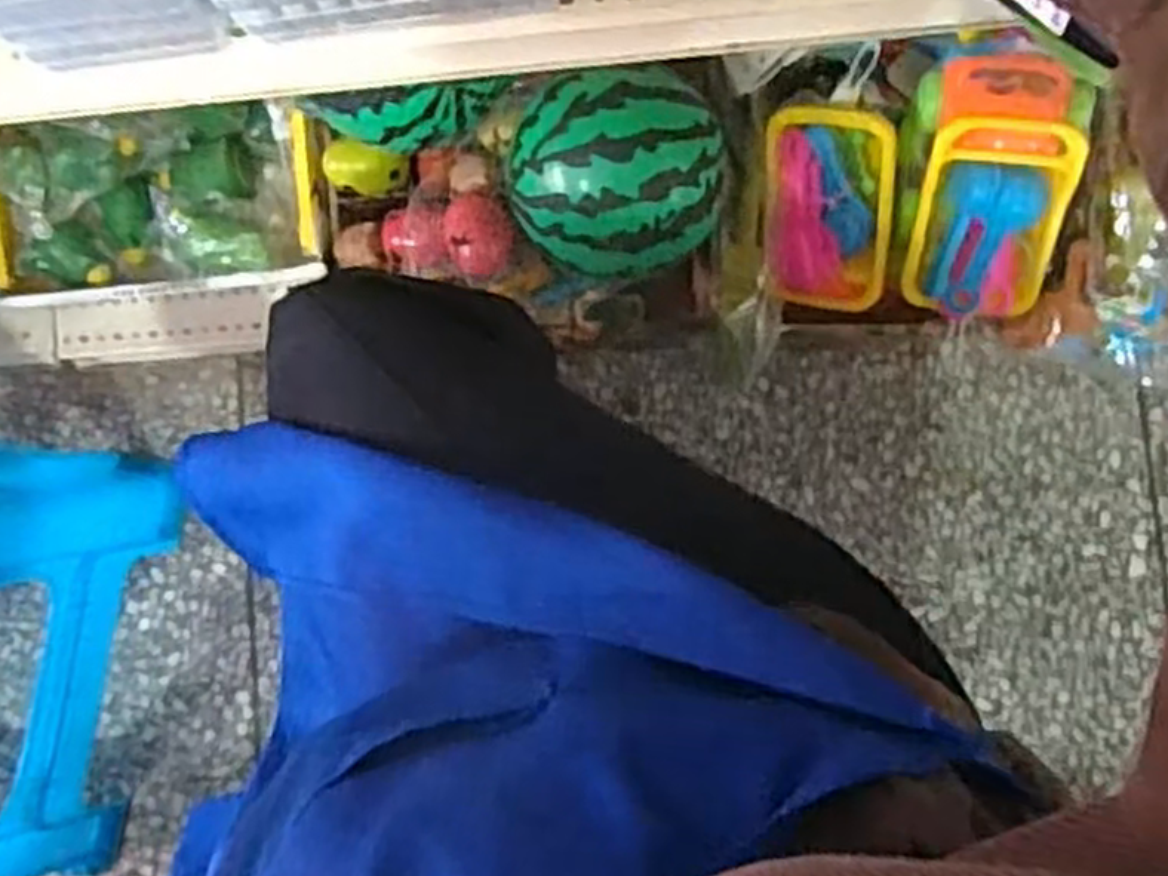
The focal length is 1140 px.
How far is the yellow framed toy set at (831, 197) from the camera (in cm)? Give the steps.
Edges: (829, 103), (829, 313)
True span ~ 15.3 cm
Span in pixels = 313 - 103 = 210 px
Depth = focal length * true span / span in pixels = 1140 * 15.3 / 210 = 83.1 cm
